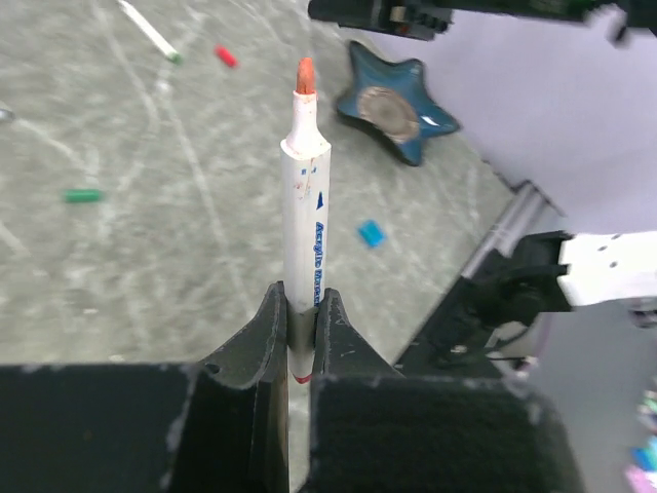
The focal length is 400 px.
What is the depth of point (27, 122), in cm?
40.6
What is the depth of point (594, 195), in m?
0.66
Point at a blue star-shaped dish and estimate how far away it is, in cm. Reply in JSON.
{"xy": [386, 102], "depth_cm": 62.5}
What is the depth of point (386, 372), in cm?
7.6
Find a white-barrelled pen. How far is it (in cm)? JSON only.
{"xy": [140, 21], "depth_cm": 50.0}
